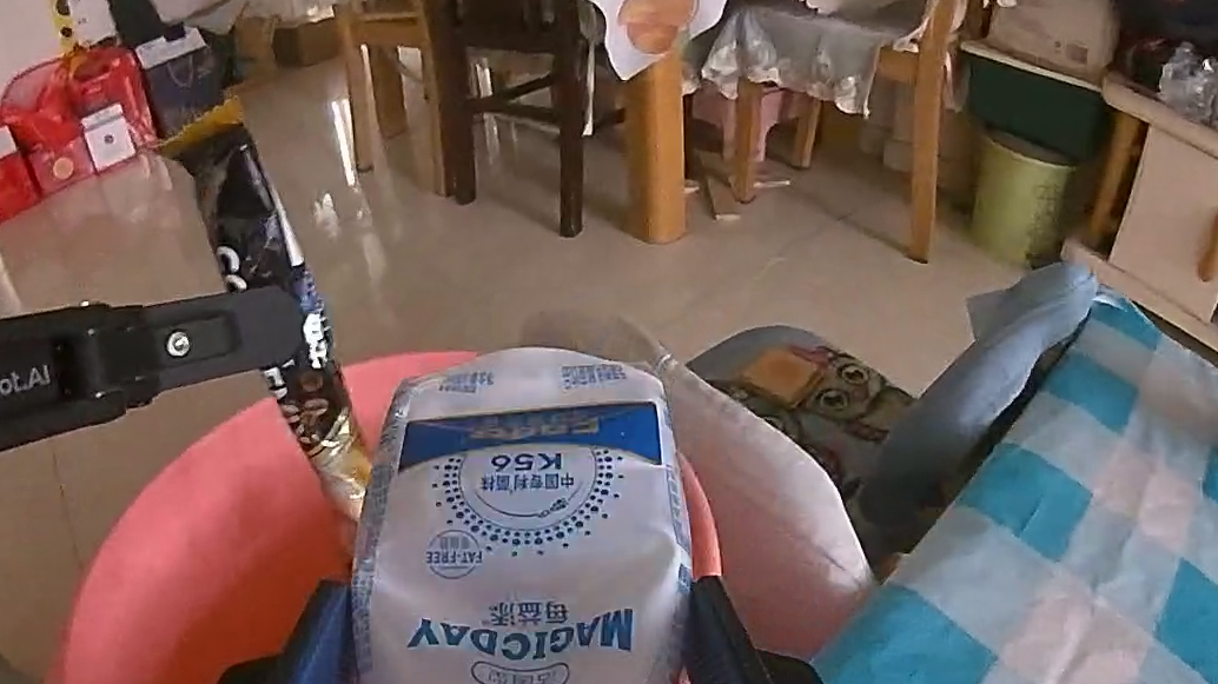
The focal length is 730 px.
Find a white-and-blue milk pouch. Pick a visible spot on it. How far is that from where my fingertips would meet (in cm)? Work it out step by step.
Where the fingertips would meet: pixel (533, 613), depth: about 12.9 cm
White-and-blue milk pouch: pixel (524, 535), depth: about 11.4 cm
Forward = object depth - fingertip depth = 11.4 - 12.9 = -1.5 cm
Right of the fingertips: about -0.2 cm
Down from the fingertips: about -1.7 cm
Straight-line distance = sqrt(forward^2 + right^2 + down^2) = sqrt((-1.5)^2 + (-0.2)^2 + (-1.7)^2) = 2.3 cm
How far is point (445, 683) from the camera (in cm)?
9.9
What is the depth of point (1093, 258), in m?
1.022
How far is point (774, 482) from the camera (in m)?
0.270
